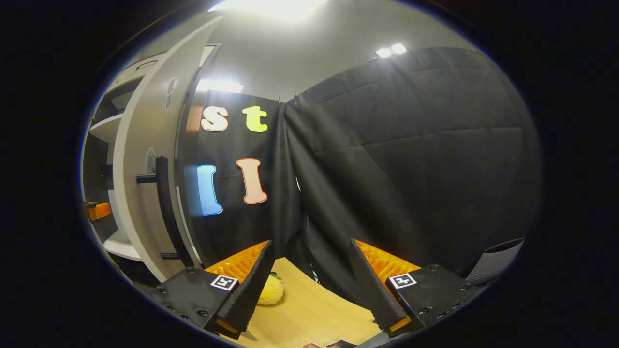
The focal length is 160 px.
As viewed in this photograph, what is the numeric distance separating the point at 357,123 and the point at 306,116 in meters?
0.416

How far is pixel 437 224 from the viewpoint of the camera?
1.491 feet

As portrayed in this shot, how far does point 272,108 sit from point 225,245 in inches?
46.70

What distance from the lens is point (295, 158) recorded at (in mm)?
1052

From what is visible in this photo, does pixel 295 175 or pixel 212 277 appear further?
pixel 295 175

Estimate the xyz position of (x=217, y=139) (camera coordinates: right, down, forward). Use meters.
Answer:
(-0.546, -0.254, 0.766)

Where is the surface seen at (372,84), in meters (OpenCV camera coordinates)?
(0.324, -0.550, 0.617)

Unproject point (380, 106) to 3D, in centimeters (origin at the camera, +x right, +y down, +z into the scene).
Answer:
(34.0, -38.6, 61.1)

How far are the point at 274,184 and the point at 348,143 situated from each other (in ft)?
1.841

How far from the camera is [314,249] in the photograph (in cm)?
95.1

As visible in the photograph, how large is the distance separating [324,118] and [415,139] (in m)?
0.548

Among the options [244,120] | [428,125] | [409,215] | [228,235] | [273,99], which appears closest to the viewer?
[428,125]

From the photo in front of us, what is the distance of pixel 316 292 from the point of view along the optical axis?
19.55 inches

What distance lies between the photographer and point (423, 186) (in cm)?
51.1

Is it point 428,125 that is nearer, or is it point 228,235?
point 428,125

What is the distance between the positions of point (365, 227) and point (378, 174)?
31.9 centimetres

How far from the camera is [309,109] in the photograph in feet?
3.146

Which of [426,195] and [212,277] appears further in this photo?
[426,195]

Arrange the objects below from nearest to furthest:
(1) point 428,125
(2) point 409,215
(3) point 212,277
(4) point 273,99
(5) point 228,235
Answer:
(3) point 212,277 → (1) point 428,125 → (2) point 409,215 → (5) point 228,235 → (4) point 273,99

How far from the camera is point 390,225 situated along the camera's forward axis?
61.7 centimetres

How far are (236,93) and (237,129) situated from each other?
1.286ft

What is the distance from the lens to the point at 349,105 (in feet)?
2.424

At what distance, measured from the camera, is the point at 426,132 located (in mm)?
478
